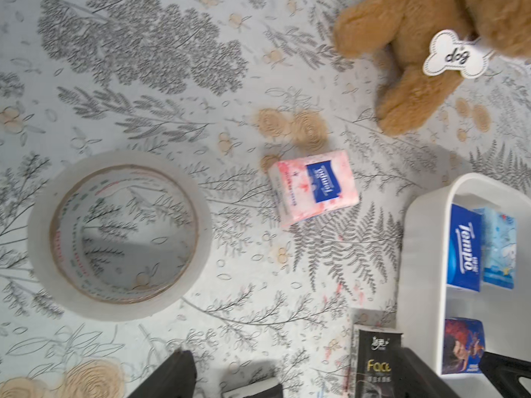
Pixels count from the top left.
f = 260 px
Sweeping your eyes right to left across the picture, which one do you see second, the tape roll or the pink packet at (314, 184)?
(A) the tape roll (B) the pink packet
A
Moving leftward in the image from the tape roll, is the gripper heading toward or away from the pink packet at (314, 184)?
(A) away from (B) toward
A
